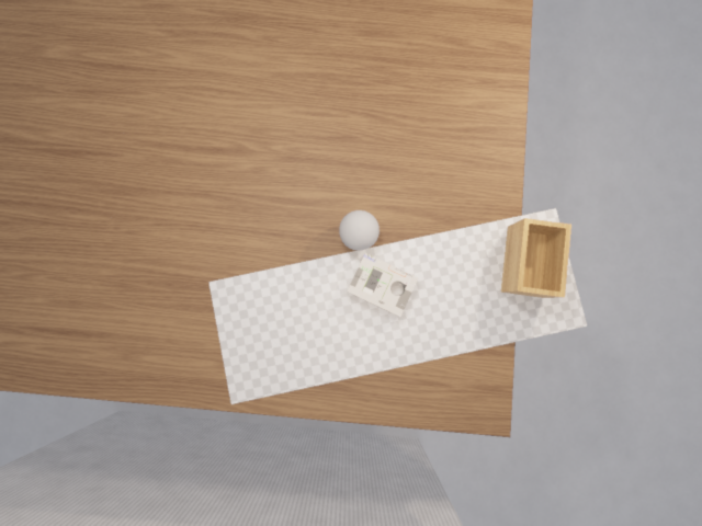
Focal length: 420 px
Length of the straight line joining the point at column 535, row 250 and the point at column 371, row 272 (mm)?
289 mm
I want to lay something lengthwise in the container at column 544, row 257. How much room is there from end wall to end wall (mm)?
101 mm
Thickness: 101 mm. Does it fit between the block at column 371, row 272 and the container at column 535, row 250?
yes
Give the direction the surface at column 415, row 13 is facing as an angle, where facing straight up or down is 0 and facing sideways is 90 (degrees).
0 deg
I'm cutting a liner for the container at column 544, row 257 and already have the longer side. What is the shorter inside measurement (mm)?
59 mm
